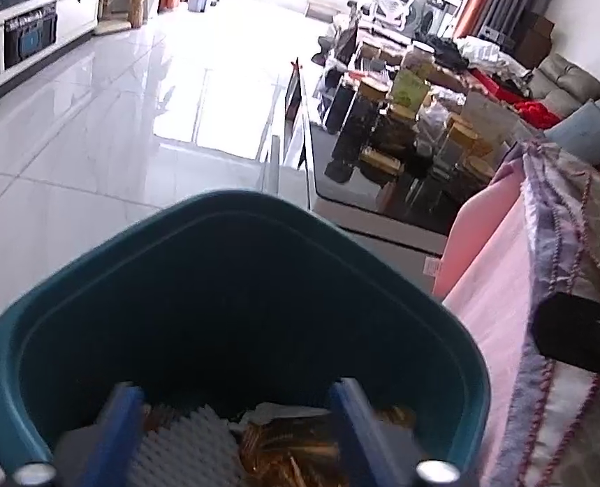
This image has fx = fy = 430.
- Roughly how much farther back than pixel (450, 119) is pixel (209, 153) in cm?
= 52.7
- I'm checking: pixel (269, 47) further than 390 centimeters from the camera? Answer yes or no.
= No.
- Range to pixel (79, 24) in cm?
= 185.9
- So how far away from us is pixel (247, 433) in this picture in cm?
= 22.3
- Camera-to-pixel (385, 302) range in cm?
= 22.4
- Pixel (90, 269): less than 26 centimeters from camera? Answer yes or no.
= Yes.
- Using depth, how far is pixel (450, 119) from pixel (269, 47) in cm?
= 215.3
